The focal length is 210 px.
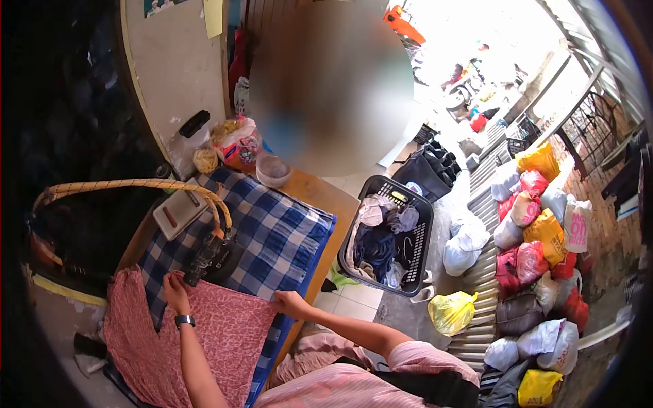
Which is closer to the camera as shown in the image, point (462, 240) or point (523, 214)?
point (523, 214)

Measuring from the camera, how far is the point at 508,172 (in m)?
1.402

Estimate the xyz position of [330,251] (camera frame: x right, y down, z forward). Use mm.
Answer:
(-16, 178, 678)

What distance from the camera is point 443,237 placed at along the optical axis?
66.59 inches

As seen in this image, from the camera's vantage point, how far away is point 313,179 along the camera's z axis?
789mm

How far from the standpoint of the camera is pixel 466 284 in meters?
1.454

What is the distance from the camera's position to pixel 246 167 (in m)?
0.698

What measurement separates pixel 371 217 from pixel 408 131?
1018 millimetres

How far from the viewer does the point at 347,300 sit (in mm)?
1259

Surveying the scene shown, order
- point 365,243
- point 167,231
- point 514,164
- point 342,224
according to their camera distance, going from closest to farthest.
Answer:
1. point 167,231
2. point 342,224
3. point 365,243
4. point 514,164

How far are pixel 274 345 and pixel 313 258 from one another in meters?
0.301

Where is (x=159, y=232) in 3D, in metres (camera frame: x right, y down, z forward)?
(-0.557, 0.112, 0.483)

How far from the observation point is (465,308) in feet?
3.620

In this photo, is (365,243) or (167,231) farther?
(365,243)

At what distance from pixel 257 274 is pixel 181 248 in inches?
10.12

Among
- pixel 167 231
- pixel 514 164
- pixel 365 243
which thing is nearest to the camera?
pixel 167 231

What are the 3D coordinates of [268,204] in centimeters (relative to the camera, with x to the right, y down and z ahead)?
(-22.1, 2.4, 66.5)

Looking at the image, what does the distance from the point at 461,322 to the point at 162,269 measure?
5.696ft

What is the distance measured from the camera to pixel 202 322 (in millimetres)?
416

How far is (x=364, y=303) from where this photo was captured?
126.1cm

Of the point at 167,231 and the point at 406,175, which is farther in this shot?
the point at 406,175

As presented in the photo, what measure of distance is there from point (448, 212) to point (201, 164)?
1.989m

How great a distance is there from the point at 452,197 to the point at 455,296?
3.439ft
